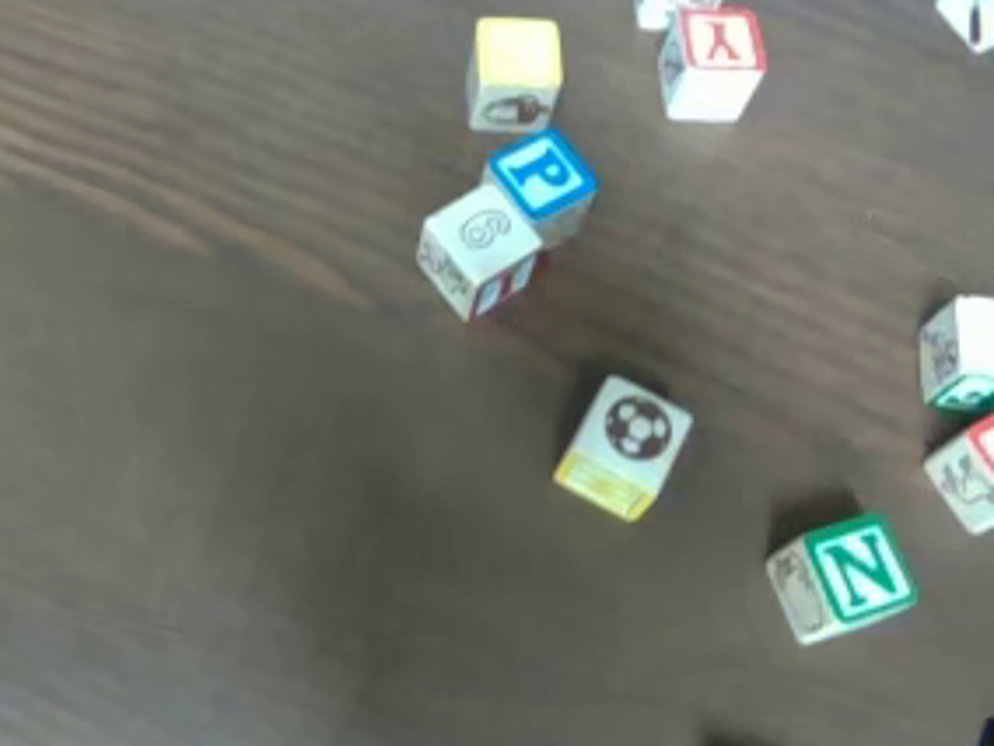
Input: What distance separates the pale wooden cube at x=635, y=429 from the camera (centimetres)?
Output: 35.6 centimetres
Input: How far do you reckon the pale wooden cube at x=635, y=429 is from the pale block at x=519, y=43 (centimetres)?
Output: 15.3 centimetres
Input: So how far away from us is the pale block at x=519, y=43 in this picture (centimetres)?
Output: 41.9 centimetres
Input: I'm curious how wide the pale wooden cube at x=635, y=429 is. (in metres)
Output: 0.029 metres
